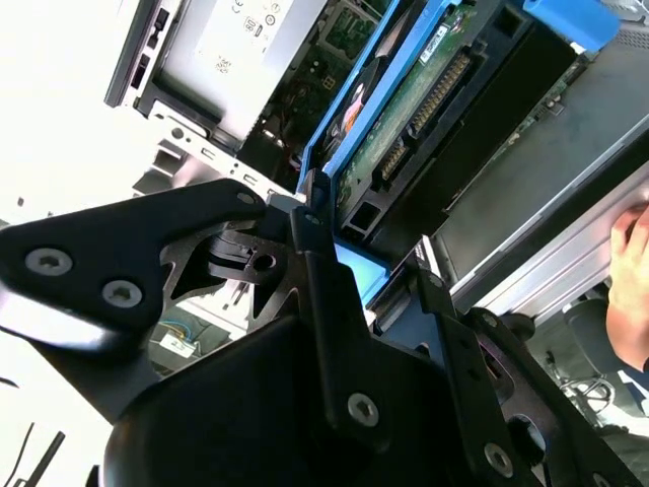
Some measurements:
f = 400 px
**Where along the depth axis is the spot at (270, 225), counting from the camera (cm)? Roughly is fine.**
12 cm

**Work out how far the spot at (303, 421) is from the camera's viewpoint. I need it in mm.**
67 mm

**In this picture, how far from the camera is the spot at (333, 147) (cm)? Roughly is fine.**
19 cm

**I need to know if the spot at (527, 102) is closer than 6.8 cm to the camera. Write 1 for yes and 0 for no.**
0

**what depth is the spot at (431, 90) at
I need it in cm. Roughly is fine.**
11 cm

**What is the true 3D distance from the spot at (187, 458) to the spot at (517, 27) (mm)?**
114 mm

